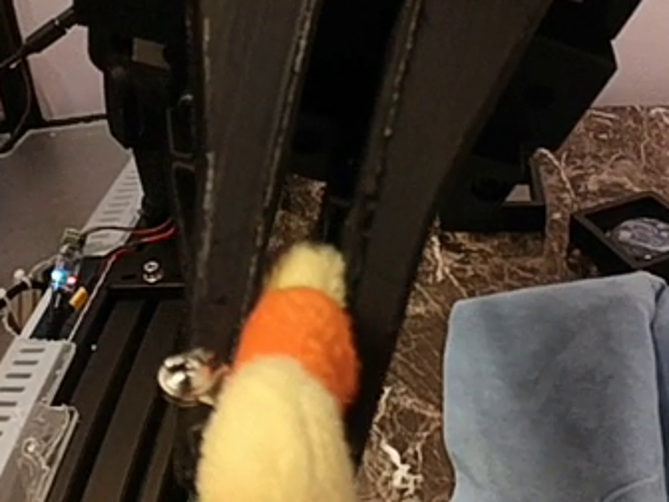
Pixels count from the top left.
Q: Can you tell how far the surface at (206, 240) is from the camera?
A) 15.6 centimeters
B) 3.4 centimeters
C) 7.3 centimeters
D) 33.3 centimeters
A: C
Q: Can you tell how far the surface at (68, 0) is from the camera?
A) 36.3 centimeters
B) 61.8 centimeters
A: B
Q: Can you tell how far the surface at (460, 122) is from the camera?
A) 8.1 centimeters
B) 14.4 centimeters
C) 25.8 centimeters
D) 46.2 centimeters
A: A
